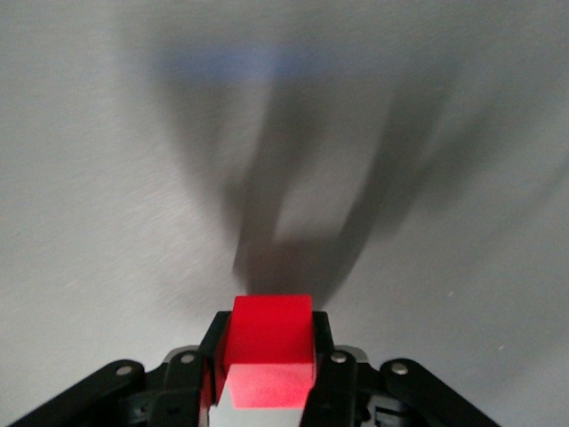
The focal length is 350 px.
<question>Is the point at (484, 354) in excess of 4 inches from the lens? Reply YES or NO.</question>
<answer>YES</answer>
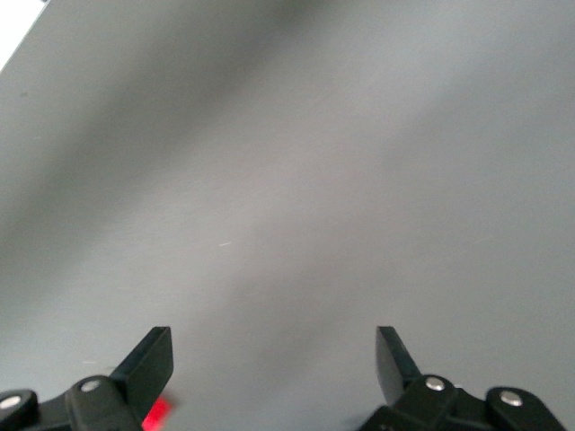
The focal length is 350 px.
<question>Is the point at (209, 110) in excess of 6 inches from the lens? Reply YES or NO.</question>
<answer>YES</answer>
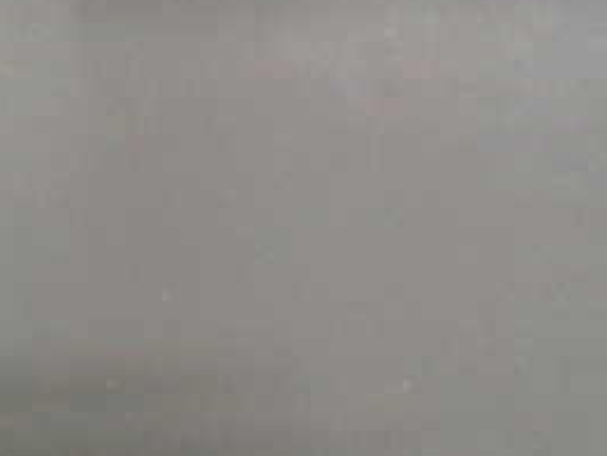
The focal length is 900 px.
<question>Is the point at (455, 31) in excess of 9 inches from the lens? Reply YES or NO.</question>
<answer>YES</answer>
